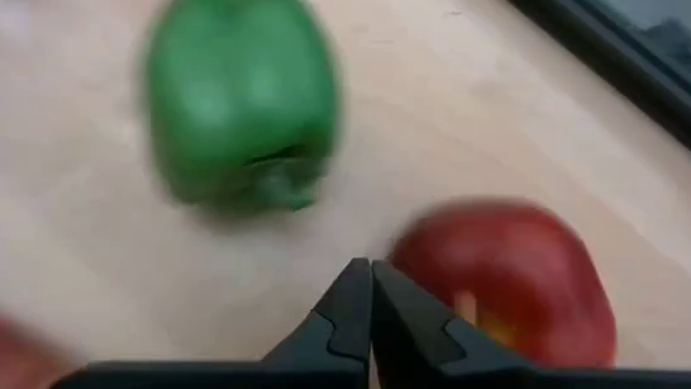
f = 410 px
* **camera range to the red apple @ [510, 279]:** 5.6 inches.
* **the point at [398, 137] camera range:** 8.3 inches.
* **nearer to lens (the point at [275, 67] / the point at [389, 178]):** The point at [275, 67].
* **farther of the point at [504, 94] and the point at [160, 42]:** The point at [504, 94].
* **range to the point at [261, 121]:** 5.1 inches.
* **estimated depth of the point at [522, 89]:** 9.0 inches.
